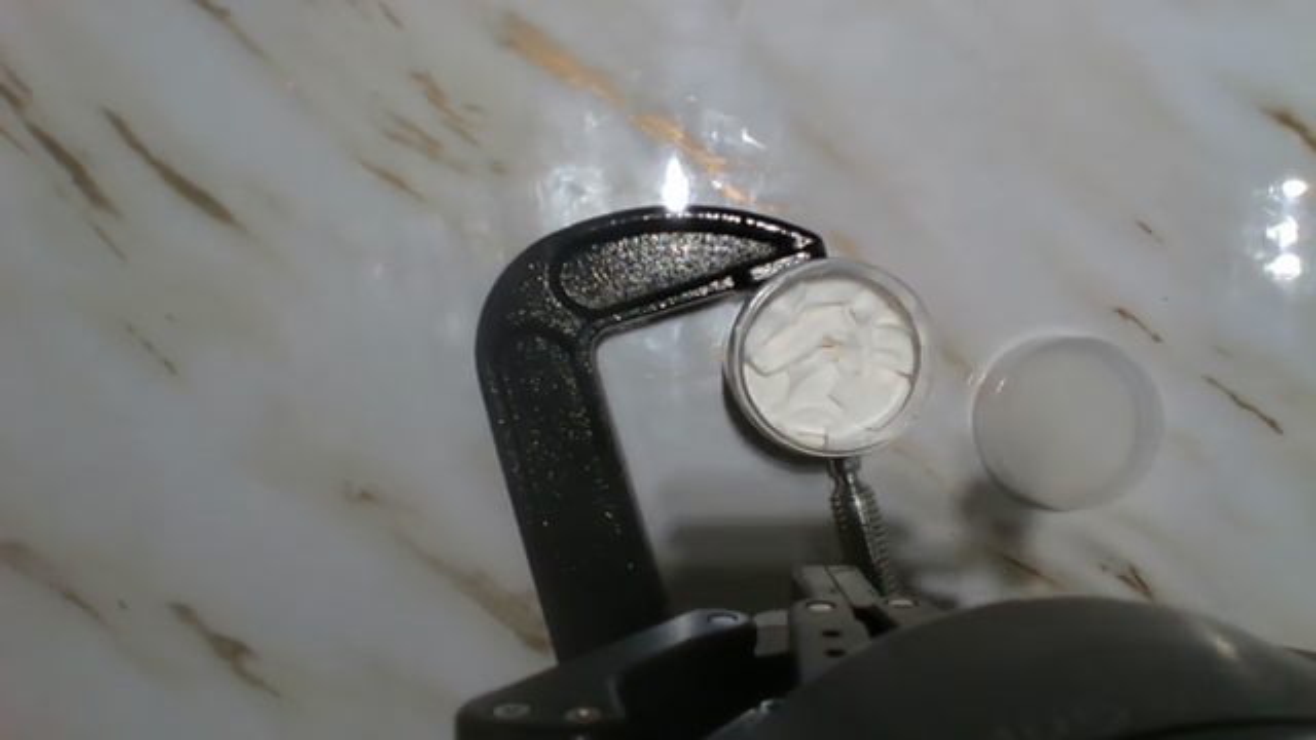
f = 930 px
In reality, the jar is 6.6 centimeters wide.
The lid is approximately 7.3 centimeters in width.
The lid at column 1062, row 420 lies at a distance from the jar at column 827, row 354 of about 11.6 centimeters.
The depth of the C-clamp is 35.3 centimeters.
